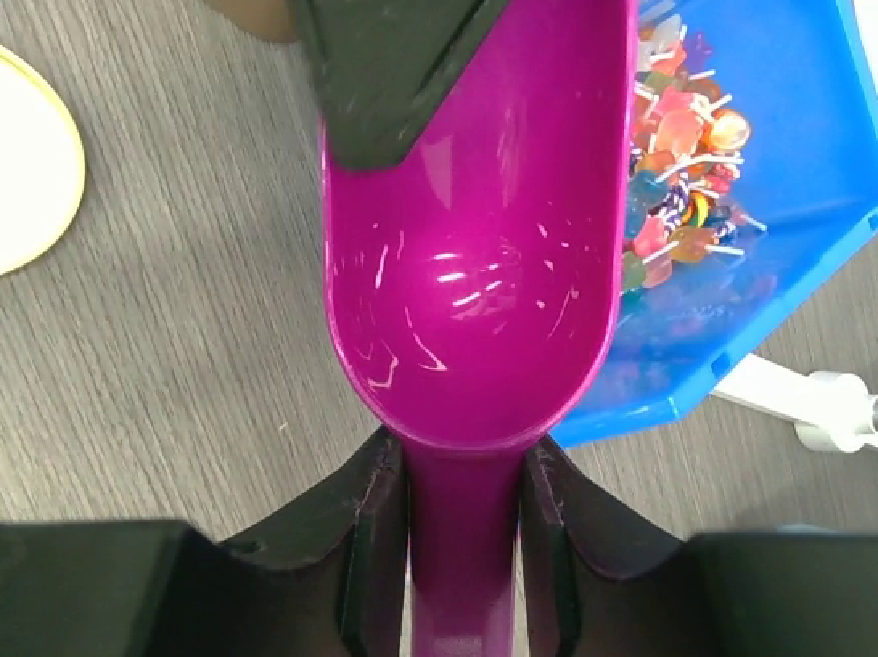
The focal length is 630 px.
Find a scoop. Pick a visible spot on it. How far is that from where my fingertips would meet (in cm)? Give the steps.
Where the fingertips would meet: at (466, 441), depth ≈ 14.9 cm
Scoop: at (473, 253), depth ≈ 12.9 cm
Ahead = object depth - fingertip depth = 12.9 - 14.9 = -2.0 cm
Right of the fingertips ≈ 0.2 cm
Down from the fingertips ≈ -4.1 cm
Straight-line distance = √(ahead² + right² + down²) = √((-2.0)² + 0.2² + (-4.1)²) = 4.6 cm
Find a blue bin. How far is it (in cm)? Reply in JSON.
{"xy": [820, 180], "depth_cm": 33.4}
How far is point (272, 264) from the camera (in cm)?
26.5
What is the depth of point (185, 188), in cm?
24.8
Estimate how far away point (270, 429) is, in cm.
26.4
